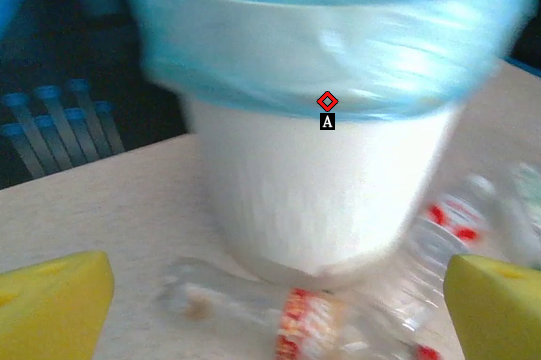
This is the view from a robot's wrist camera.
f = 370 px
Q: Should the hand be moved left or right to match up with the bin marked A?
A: Measured against the claw, the bin marked A lies right.
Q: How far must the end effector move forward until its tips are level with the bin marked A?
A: The forward distance from the fingertips along the tool axis to the bin marked A is 4.8 inches.
